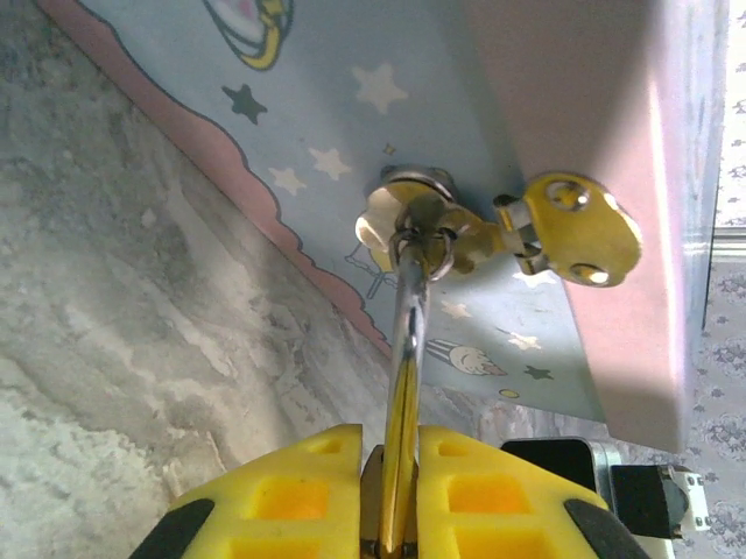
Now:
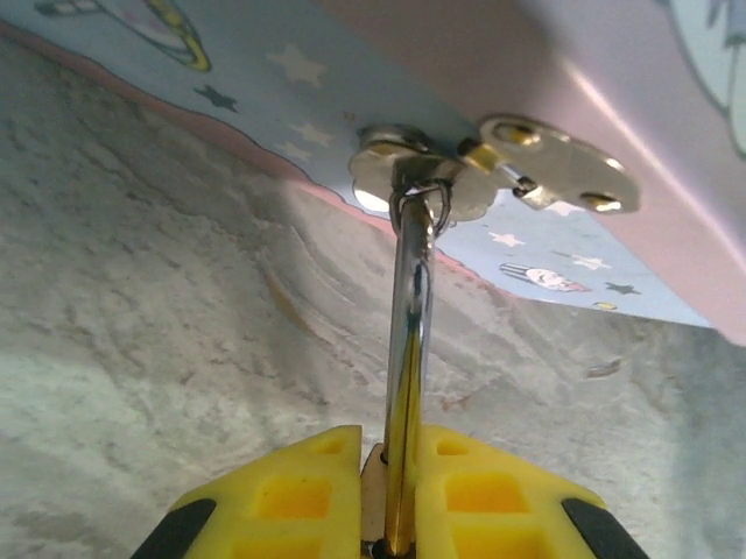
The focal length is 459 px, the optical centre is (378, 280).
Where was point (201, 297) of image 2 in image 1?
[86, 530]
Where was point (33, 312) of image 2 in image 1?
out of view
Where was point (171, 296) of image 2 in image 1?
[48, 536]
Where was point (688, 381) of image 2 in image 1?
hidden
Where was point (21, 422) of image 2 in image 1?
out of view
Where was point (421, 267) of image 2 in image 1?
moved
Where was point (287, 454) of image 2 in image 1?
on the gripper
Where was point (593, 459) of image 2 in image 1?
out of view
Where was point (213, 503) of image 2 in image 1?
on the gripper
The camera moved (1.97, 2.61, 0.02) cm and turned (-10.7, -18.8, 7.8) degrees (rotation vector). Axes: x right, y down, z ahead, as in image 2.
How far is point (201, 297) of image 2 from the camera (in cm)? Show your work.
In image 1: (86, 530)
Lens distortion: small
Corrected for the turn = (86, 530) rotated by (10.7, 18.8, -7.8) degrees = (303, 426)
Shift in y = 426 - 297 = 129 px
Pixels from centre = 426 - 280 = 146 px
Depth = (focal length * move down - pixels from centre * move ahead) / shift = (459 * 2.61 - 146 * 0.02) / 129 = (1197.99 - 2.92) / 129 = 1195.07 / 129 = 9.3 cm
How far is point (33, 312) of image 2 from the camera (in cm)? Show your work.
In image 1: out of view, so can't triangulate
Depth: about 7.5 cm
